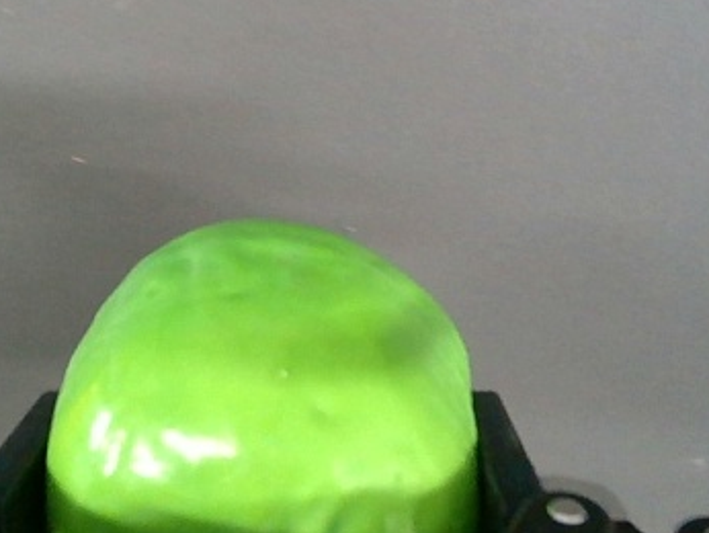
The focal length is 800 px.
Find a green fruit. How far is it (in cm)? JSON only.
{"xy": [263, 447], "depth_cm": 11.6}
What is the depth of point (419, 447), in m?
0.121
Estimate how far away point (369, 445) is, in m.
0.119
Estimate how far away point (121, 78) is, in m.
0.306
